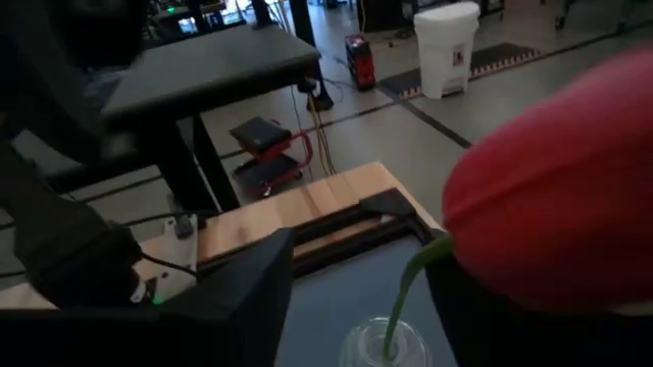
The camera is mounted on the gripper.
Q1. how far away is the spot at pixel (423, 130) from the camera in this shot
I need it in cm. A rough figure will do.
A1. 227 cm

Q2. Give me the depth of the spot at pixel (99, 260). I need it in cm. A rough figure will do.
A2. 33 cm

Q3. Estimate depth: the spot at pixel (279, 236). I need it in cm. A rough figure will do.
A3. 10 cm

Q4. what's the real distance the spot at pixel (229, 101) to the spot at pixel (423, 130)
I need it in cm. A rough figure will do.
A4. 181 cm

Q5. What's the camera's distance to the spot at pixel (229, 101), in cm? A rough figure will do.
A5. 69 cm

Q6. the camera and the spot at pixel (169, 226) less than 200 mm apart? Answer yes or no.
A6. No

